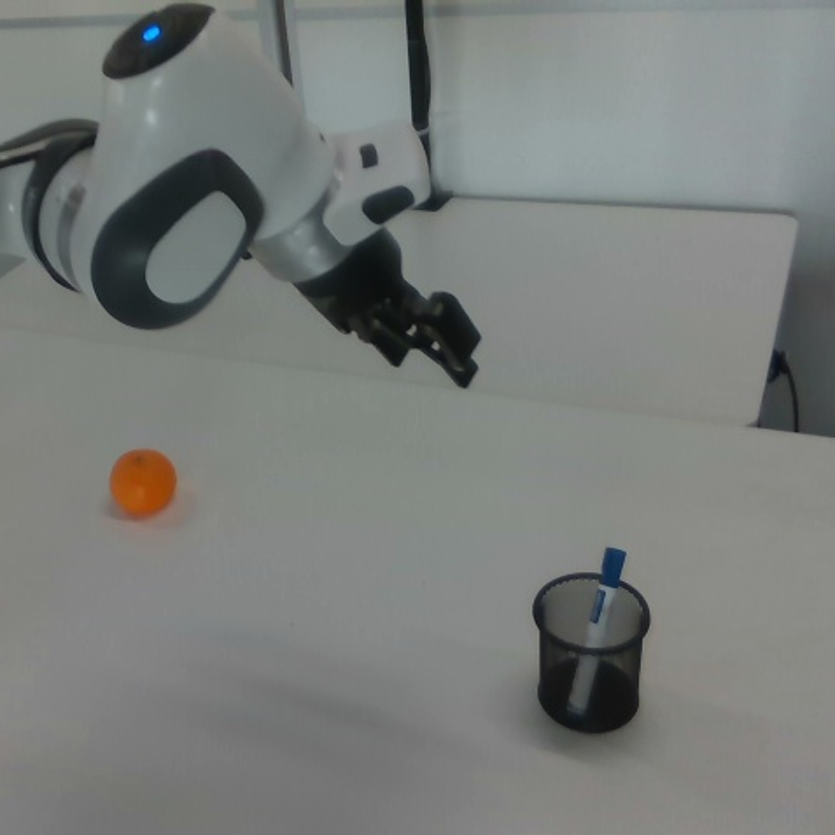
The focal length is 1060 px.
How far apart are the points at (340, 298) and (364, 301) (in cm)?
1.8
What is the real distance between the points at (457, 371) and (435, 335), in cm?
7.0
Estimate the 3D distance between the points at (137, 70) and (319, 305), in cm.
21.8
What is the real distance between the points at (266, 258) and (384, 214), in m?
0.080
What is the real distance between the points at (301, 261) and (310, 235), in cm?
2.2
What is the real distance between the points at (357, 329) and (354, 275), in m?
0.103
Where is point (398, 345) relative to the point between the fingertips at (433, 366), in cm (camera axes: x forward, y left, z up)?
1.7, 2.6, 1.8
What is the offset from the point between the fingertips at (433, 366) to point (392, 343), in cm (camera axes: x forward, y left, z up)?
1.3, 3.0, 1.9
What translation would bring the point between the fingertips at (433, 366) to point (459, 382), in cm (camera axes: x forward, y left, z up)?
-3.7, -1.4, -1.4
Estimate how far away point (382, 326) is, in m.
0.758
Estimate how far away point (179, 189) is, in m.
0.594
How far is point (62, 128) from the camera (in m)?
0.691
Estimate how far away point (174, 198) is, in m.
0.593
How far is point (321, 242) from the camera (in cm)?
67.3
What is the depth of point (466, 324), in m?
0.745
